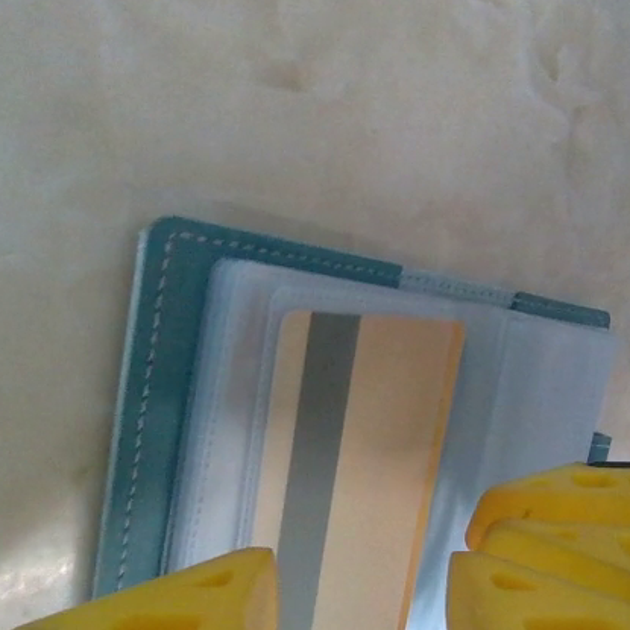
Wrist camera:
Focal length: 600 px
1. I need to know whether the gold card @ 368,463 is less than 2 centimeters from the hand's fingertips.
no
